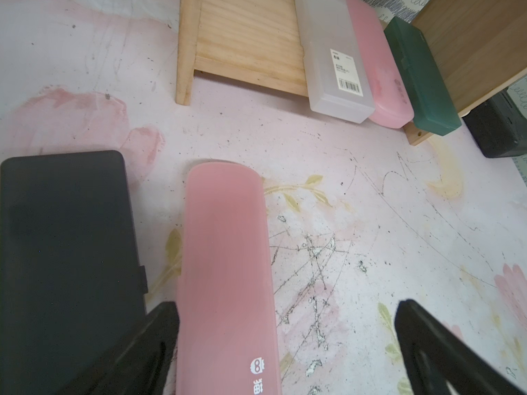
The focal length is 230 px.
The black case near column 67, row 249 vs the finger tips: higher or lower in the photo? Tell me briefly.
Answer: The black case near column 67, row 249 is higher in the photo.
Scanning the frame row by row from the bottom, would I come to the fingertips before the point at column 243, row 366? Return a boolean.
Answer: False.
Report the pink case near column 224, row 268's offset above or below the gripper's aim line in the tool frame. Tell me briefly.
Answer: It's 5.9cm down in the gripper's frame.
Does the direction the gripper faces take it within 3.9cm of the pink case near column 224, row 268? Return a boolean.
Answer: false
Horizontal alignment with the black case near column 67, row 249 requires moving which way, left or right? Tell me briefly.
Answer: My answer: left.
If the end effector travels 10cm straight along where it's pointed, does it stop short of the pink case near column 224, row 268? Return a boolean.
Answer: false
